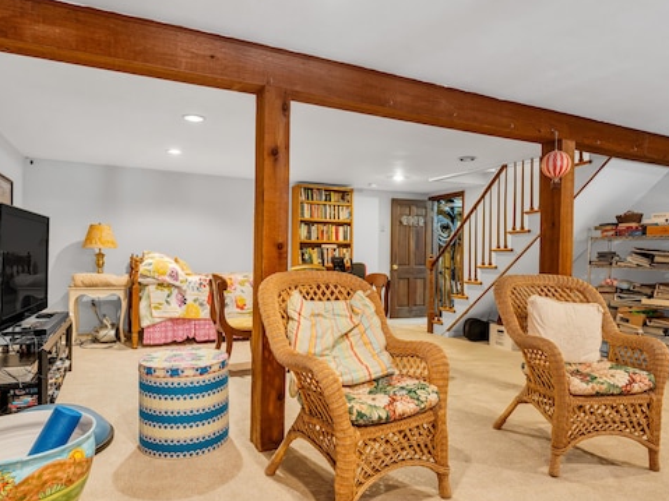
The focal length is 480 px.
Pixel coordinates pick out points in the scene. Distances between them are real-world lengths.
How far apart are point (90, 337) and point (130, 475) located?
381cm

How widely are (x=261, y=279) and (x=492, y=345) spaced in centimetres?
386

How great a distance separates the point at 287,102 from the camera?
8.48 feet

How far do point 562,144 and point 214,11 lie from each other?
2.68 metres

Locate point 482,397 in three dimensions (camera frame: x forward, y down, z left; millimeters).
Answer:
(3552, 1088, -1098)

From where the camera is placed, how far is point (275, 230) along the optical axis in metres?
2.56

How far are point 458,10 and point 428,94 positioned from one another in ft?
2.92

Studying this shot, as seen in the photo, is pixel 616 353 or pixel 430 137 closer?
pixel 616 353

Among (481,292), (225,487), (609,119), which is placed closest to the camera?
(225,487)

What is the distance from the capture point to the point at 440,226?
322 inches

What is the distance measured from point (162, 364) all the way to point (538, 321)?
2.06 meters

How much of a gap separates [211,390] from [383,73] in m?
2.03

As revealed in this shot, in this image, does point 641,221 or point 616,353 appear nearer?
point 616,353

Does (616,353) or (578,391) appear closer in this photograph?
(578,391)

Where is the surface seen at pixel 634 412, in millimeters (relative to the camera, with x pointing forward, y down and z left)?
(2382, 805, -1491)

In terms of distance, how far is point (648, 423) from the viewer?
2388mm

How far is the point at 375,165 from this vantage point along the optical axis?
5692 millimetres

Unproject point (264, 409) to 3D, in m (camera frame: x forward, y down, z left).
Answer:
(2.52, 0.84, 0.37)

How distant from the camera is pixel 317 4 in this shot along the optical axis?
2079 millimetres

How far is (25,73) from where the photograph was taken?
2904mm

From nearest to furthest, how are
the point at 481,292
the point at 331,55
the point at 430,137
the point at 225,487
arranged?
the point at 225,487 → the point at 331,55 → the point at 430,137 → the point at 481,292

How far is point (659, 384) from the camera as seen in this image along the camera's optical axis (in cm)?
242

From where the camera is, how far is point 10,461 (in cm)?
106
